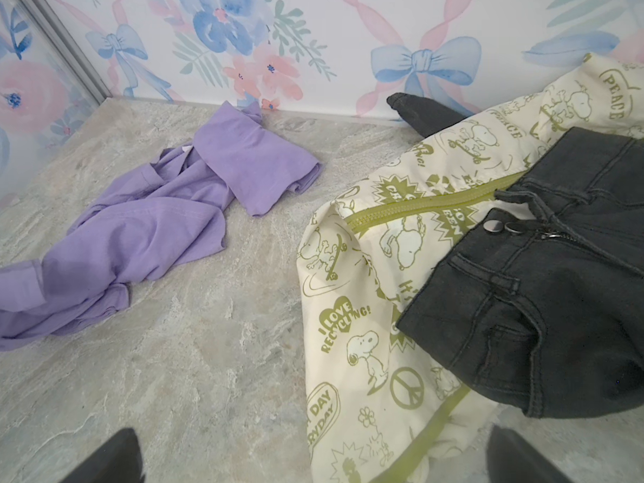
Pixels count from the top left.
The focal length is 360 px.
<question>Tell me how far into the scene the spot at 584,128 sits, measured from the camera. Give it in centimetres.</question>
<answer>about 39.6 centimetres</answer>
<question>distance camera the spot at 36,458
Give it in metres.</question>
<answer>about 0.380 metres</answer>
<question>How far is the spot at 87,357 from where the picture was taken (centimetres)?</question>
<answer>about 43.6 centimetres</answer>
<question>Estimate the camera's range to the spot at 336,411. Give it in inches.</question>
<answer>about 12.4 inches</answer>
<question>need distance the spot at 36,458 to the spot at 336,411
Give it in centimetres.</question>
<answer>about 33.0 centimetres</answer>
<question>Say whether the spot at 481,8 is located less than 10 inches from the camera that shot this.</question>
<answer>nope</answer>
